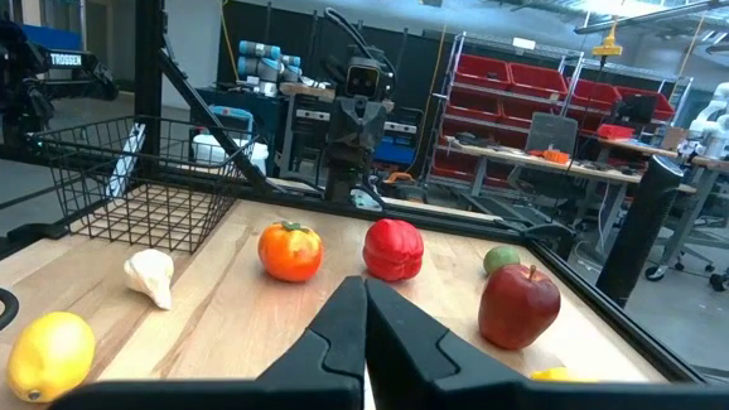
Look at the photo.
Which direction, right or left, should a viewer glance to move from the red apple seen at [520, 304] over to the garlic bulb seen at [150, 265] in this picture? Left.
To make 'the garlic bulb seen at [150, 265] is ___ the camera than the lemon seen at [49, 365]' false, which would you put in the blank, farther from or closer to? Closer to.
To push the orange tomato seen at [290, 242] closer to the red apple seen at [520, 304], which way in the camera image should the gripper shove it, right or left? Right.
Sweeping upward from the bottom border of the picture, would the lemon seen at [49, 365] be reached before the orange tomato seen at [290, 242]? Yes.
Which way does the orange tomato seen at [290, 242] slide in the picture if it's pulled away from the garlic bulb seen at [150, 265], right or left? Right.
